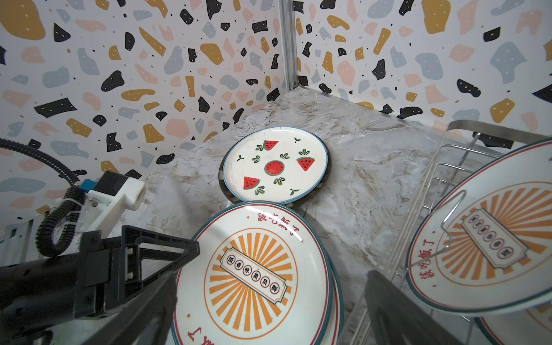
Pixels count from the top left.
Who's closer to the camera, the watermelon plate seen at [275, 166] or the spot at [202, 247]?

The spot at [202, 247]

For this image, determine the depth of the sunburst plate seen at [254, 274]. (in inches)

Around 10.2 inches

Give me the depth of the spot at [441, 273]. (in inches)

Around 7.7 inches

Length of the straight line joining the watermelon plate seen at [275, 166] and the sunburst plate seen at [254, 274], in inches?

Around 7.6 inches

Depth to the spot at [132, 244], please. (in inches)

Around 7.3 inches

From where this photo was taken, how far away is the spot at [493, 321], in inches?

Around 7.0 inches

